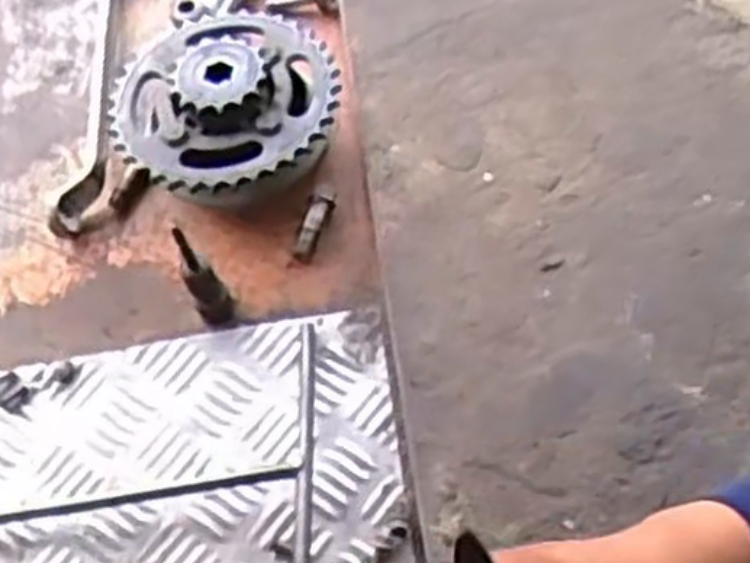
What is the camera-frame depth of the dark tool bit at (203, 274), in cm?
60.6
